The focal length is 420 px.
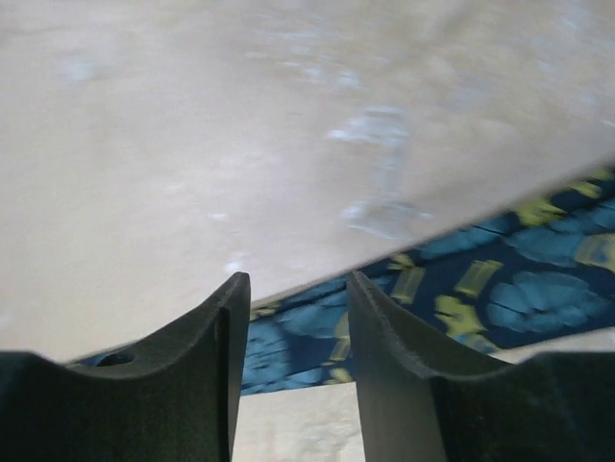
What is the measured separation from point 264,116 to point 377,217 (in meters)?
0.07

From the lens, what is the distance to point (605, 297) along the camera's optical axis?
0.17 metres

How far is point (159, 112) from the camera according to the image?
20.6 centimetres

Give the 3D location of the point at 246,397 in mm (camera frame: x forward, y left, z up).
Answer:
(236, 35, -95)

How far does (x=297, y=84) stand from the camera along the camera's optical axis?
18.3cm

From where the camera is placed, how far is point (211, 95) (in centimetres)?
19.5

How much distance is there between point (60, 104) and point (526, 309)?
0.818ft

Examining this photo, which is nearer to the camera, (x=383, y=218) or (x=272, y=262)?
(x=383, y=218)

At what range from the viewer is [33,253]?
0.841 feet

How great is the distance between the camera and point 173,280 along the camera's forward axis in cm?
23.0

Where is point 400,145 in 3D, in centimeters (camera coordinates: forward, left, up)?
(17.7, -3.9, 3.6)

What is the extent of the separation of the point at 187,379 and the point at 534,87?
0.522 ft

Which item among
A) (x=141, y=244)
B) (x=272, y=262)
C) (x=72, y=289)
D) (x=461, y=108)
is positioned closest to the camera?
(x=461, y=108)

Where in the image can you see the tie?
(512, 279)

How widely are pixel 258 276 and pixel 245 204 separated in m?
0.04

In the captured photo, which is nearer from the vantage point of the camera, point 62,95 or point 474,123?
point 474,123

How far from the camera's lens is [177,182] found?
0.21 metres

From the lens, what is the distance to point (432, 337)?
8.7cm
